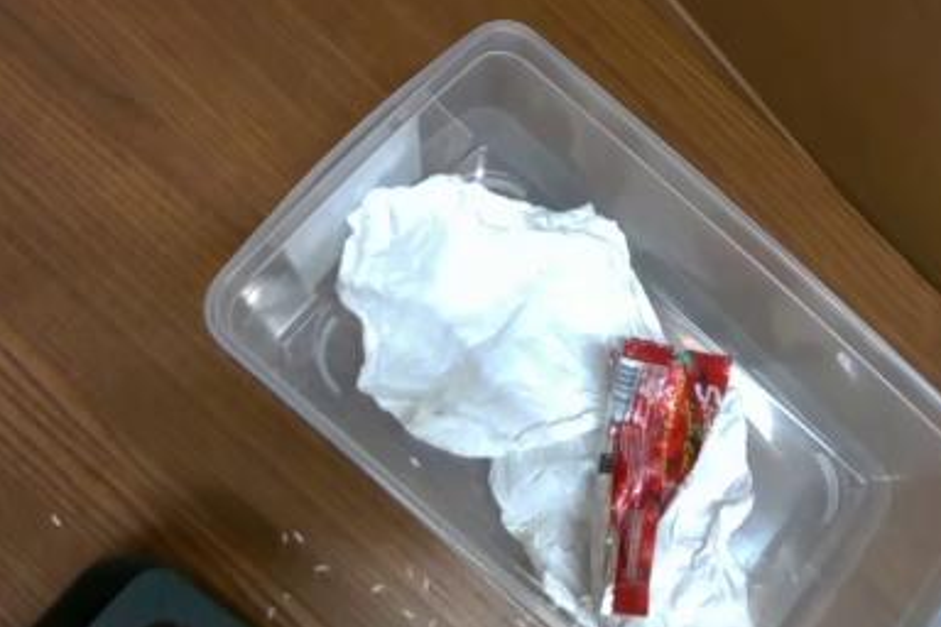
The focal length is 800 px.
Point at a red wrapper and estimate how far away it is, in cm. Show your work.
Pixel: (670, 383)
Edges: (628, 613), (676, 350)
Apparent span = √((676 − 628)² + (613 − 350)²) = 267 px
Physical span ≈ 13.2 cm
Depth = focal length × physical span ÷ apparent span = 800 × 13.2 ÷ 267 = 39.6 cm
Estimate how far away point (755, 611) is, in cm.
42.5
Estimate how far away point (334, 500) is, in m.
0.395
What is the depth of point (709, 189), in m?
0.353
